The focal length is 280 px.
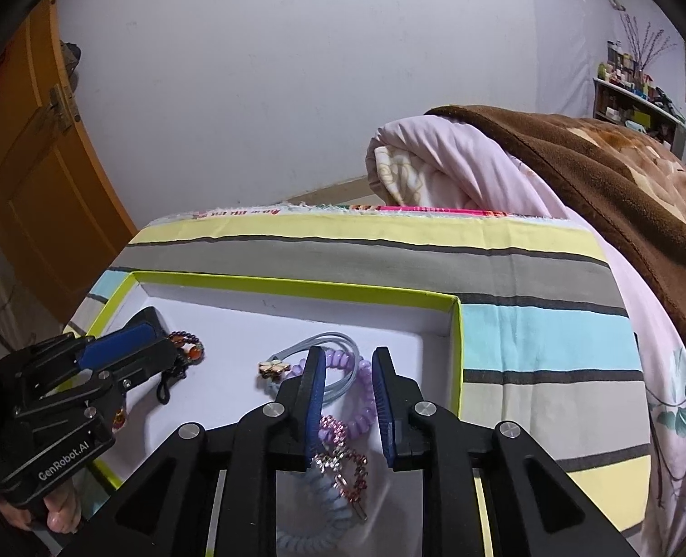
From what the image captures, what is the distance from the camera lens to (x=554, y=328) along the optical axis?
0.133m

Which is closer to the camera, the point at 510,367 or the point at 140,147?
the point at 510,367

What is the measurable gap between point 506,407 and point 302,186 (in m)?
1.204

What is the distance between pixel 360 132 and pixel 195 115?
688 mm

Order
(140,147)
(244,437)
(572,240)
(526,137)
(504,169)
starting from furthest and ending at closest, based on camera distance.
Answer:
(140,147)
(526,137)
(504,169)
(572,240)
(244,437)

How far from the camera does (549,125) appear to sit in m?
0.341

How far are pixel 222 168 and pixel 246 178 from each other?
0.375 ft

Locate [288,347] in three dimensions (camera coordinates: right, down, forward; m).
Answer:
(-0.033, 0.042, 0.165)

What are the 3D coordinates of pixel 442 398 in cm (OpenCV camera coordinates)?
(5.0, 6.0, 12.5)

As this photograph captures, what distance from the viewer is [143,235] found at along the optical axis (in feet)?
1.107

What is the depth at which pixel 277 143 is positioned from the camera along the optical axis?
1.026m

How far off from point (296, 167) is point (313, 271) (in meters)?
1.040

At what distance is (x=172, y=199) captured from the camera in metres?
1.058

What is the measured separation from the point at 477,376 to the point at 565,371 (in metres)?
0.056

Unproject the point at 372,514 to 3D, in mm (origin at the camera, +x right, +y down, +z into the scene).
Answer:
(13, 106, 92)

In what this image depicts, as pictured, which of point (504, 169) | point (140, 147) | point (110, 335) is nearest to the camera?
point (110, 335)

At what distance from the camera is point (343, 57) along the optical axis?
82.7 cm

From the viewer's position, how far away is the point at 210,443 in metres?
0.065

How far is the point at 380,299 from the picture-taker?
0.148m

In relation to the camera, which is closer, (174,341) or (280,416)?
(280,416)

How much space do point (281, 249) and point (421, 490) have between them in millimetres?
204

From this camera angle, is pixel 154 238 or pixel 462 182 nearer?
pixel 154 238

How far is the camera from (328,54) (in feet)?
2.655
